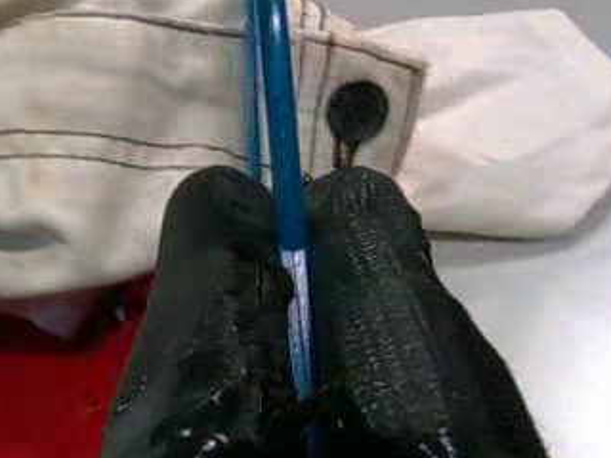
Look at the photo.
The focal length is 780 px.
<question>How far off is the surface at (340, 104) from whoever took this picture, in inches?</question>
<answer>I'd estimate 8.3 inches.</answer>
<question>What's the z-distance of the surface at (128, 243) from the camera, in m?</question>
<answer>The camera is 0.189 metres from the surface at (128, 243).</answer>
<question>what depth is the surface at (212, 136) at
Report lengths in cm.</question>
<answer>I'd estimate 20.3 centimetres.</answer>
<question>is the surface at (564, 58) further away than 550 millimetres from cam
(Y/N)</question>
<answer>N</answer>
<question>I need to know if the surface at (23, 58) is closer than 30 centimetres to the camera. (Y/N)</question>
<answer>Y</answer>
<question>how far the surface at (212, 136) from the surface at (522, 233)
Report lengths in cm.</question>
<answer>Around 10.1 centimetres.</answer>
